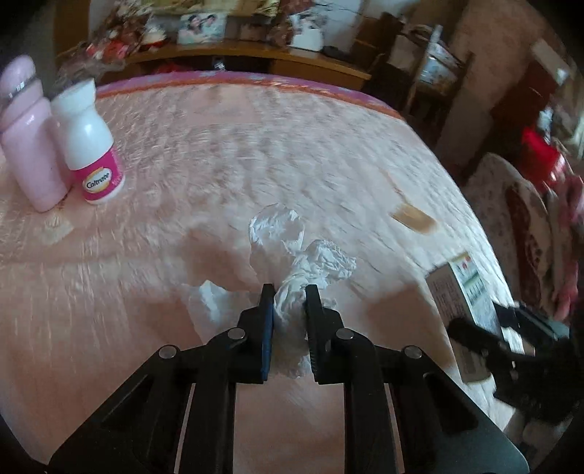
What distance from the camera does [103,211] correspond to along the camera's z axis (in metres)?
0.148

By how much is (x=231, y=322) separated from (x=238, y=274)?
0.038 m

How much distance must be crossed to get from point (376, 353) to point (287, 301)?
0.048 metres

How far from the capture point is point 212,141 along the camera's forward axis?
0.227 metres

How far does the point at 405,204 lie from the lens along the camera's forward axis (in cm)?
24.1

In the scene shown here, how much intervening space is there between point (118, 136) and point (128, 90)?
0.204m

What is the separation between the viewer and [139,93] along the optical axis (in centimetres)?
28.1

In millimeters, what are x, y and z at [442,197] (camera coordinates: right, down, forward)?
(235, -63, 279)

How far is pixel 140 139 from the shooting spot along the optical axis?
20.9cm

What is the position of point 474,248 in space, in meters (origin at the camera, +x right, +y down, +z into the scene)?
(0.260, 0.015, 0.234)

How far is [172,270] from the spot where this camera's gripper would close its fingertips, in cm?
8.2

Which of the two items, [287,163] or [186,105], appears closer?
[287,163]

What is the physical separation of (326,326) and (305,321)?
0.055 feet

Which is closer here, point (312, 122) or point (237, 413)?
point (237, 413)

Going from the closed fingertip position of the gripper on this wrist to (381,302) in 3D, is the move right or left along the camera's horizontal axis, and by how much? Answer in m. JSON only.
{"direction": "right", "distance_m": 0.074}

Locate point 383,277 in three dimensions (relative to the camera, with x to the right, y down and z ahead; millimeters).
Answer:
(80, 33, 175)

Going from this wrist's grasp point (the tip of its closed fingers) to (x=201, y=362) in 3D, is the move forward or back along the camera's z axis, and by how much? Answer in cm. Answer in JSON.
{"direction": "back", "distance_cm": 7.2}

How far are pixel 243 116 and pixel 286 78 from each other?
23.7 centimetres

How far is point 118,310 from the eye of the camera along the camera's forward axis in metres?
0.114

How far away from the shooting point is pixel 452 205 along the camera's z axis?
27.6 cm

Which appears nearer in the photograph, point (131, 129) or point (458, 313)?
point (458, 313)

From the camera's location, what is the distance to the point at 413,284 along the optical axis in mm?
179

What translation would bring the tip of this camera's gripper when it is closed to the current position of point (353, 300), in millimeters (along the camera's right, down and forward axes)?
(49, 12, 28)

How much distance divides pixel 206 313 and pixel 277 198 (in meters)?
0.118

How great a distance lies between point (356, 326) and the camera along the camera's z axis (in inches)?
5.77

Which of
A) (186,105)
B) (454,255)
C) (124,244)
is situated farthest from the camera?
(186,105)

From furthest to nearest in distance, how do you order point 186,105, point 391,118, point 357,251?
point 391,118 > point 186,105 > point 357,251
